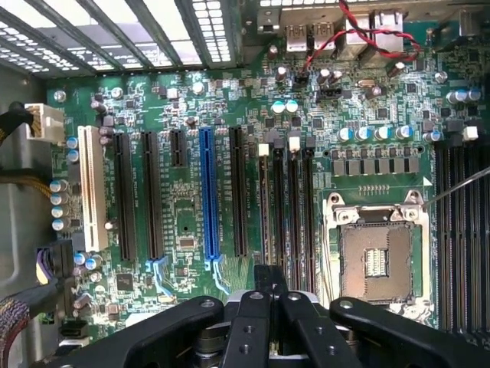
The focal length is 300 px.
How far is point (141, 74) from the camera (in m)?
0.214
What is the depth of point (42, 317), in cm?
19.2
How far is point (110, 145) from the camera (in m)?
0.212
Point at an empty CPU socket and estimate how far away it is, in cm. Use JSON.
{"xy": [377, 257], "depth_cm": 21.4}
